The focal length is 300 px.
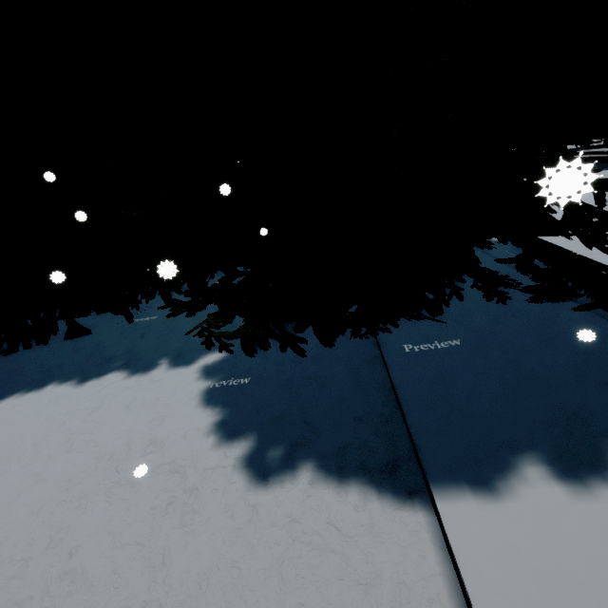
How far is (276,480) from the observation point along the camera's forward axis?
253cm

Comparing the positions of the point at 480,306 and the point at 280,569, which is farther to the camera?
the point at 480,306

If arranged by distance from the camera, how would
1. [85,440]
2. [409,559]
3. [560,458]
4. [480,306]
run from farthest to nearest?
[480,306]
[85,440]
[560,458]
[409,559]

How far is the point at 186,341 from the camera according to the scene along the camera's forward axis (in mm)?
5133

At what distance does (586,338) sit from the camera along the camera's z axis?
267 cm

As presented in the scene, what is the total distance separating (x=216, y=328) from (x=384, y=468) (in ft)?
5.72

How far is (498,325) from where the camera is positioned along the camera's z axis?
367 cm

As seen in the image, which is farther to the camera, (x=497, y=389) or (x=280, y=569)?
(x=497, y=389)

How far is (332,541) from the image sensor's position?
6.75 ft

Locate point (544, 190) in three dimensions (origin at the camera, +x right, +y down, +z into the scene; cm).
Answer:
(76, -36, 96)

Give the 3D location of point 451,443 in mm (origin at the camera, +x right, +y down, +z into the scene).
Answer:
(1155, 1088, 2377)

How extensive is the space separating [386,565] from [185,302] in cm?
238

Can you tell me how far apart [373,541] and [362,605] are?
335 millimetres

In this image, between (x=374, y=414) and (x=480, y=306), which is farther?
(x=480, y=306)

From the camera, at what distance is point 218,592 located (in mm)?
1910

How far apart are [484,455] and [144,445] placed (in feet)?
10.4

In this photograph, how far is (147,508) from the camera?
252 centimetres

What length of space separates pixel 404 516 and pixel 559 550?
839 millimetres

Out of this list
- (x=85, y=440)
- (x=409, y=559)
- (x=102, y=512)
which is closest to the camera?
(x=409, y=559)

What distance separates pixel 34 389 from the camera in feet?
15.3

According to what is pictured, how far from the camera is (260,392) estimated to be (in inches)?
142

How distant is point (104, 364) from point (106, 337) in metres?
1.19

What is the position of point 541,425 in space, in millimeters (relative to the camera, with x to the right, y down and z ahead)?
(1855, 948, 2379)
